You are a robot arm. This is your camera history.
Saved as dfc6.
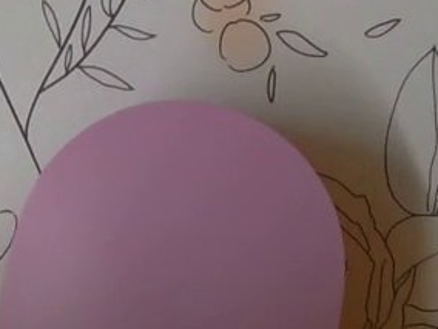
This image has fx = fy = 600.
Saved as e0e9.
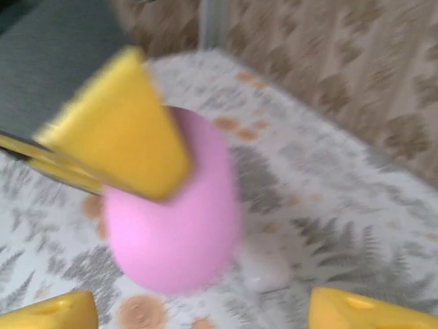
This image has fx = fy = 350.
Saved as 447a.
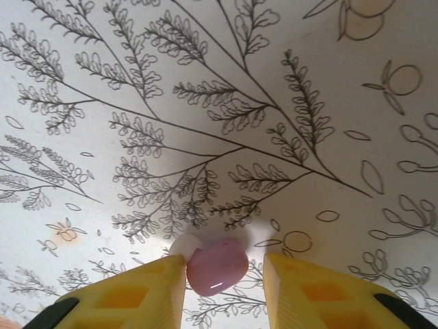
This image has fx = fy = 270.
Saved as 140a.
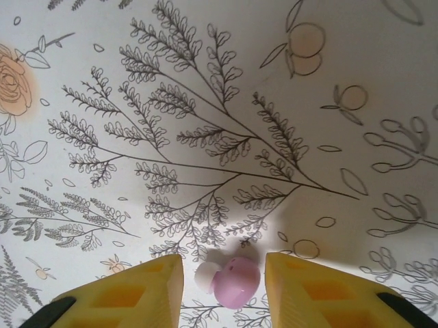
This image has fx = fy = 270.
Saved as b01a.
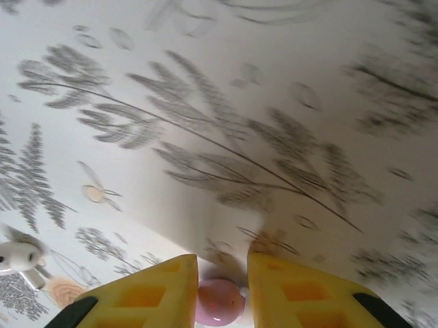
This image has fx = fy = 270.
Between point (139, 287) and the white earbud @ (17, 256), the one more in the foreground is point (139, 287).
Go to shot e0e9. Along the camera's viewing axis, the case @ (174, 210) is 99 mm out.
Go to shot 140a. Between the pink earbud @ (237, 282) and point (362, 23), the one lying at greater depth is the pink earbud @ (237, 282).
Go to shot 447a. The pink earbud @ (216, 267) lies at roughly 90 mm from the camera.
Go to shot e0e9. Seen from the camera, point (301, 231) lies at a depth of 382 mm.
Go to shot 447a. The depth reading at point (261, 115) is 73 mm.
